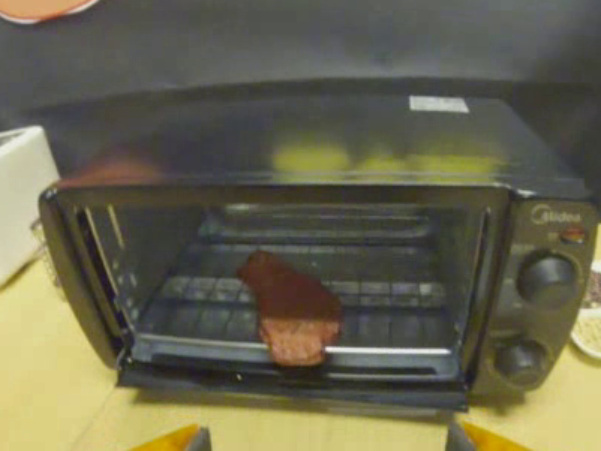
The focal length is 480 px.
lens-to-pixel (33, 42) distance: 60.5 cm
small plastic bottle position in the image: Small plastic bottle not visible
the black toaster oven at (321, 246) depth estimate: 48.5 cm
measured depth of pixel (552, 44): 53.6 cm
